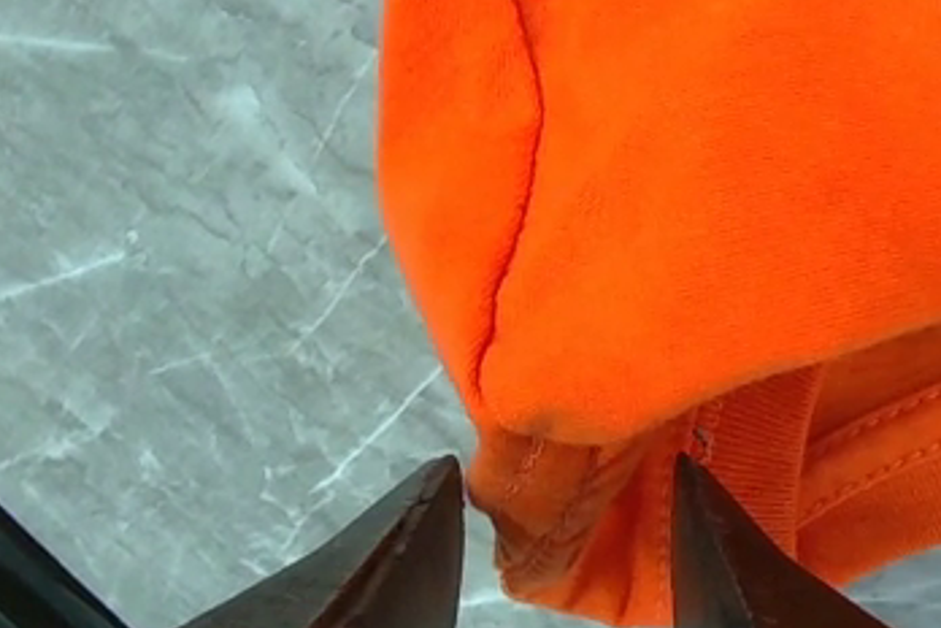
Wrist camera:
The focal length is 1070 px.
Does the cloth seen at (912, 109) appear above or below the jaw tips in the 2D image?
The cloth seen at (912, 109) appears above the jaw tips in the 2D image.
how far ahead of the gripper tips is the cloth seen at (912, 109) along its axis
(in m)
The cloth seen at (912, 109): 0.008 m.
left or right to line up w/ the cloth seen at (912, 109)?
Right, I think.
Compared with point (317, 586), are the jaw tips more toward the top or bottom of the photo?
The jaw tips are nearer the top of the photo than point (317, 586).
